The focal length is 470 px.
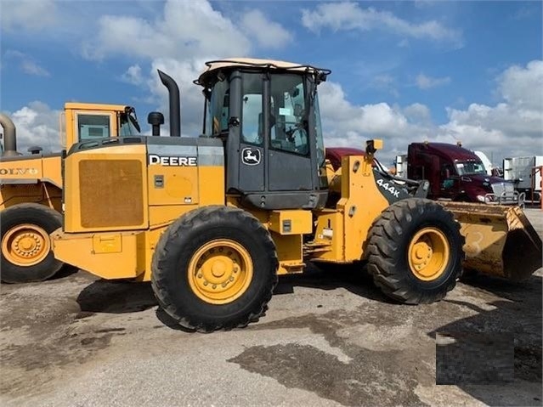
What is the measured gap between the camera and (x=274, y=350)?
4188mm

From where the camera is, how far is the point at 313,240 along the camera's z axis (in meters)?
5.92

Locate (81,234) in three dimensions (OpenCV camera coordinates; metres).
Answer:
(-1.92, 0.32, 4.71)

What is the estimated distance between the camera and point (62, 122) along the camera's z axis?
8469 millimetres

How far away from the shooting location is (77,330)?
4875mm

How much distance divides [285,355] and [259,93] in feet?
9.47

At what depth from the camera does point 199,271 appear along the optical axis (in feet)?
15.6

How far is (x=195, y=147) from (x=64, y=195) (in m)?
1.46

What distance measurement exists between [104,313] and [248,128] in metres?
2.73

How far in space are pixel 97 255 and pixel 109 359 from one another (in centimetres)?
110

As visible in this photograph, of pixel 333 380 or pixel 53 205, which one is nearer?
pixel 333 380

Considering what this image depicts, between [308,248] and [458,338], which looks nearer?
[458,338]

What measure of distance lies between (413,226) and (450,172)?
10.4 metres

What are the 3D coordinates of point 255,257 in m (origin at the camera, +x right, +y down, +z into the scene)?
(-0.17, 0.55, 4.80)

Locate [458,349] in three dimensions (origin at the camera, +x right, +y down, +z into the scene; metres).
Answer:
(1.70, 1.33, 4.26)

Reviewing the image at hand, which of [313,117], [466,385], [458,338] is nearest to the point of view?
[466,385]

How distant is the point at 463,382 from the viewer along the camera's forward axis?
3664 millimetres

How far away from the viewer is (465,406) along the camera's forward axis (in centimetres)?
330

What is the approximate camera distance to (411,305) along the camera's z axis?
5547 mm

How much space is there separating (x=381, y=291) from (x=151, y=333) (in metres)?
2.72

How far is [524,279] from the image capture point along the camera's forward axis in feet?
21.2

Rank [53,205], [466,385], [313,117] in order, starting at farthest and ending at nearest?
1. [53,205]
2. [313,117]
3. [466,385]
